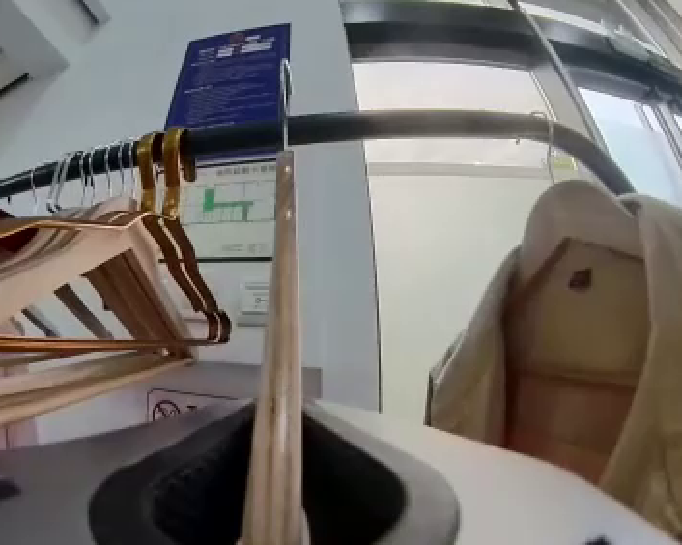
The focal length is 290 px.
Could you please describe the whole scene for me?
A dark clothes rail runs across the view, with a group of hangers on the left and a pale garment hanging on the right. One more hanger is seen edge-on in the middle, above a dark opening in a pale surface at the bottom. Behind the rail are a light wall with a blue poster and a green-marked plan, and some windows.

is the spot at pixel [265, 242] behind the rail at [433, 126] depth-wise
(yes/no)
Yes.

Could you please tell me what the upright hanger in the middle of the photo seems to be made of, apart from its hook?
Light-coloured wood

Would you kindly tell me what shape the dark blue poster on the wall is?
Rectangular

